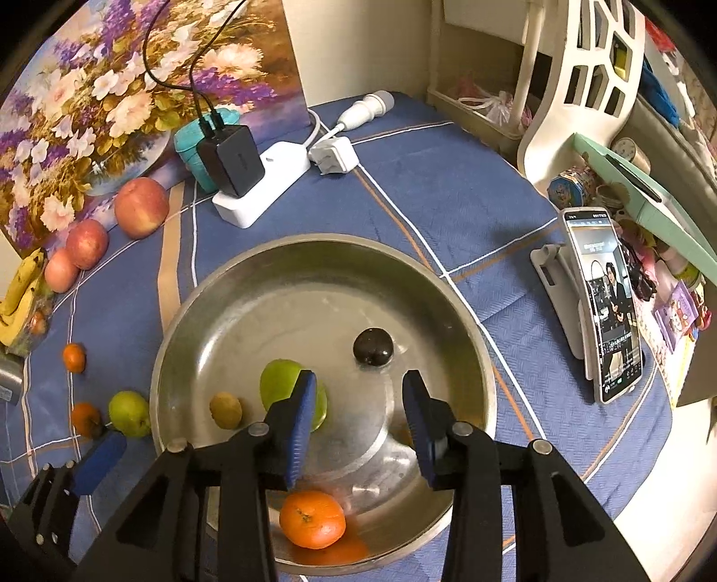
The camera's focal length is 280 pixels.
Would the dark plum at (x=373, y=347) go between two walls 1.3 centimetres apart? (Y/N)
N.
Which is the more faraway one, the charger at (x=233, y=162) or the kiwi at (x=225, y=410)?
The charger lies farther out.
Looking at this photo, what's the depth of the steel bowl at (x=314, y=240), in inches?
Approximately 7.9 inches.
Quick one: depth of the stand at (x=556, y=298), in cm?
The stand at (x=556, y=298) sits about 19.6 centimetres away.
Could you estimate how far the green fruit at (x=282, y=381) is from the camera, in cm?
Estimated at 15.6 centimetres.
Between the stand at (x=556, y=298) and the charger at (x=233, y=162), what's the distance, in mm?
The distance is about 311 millimetres.
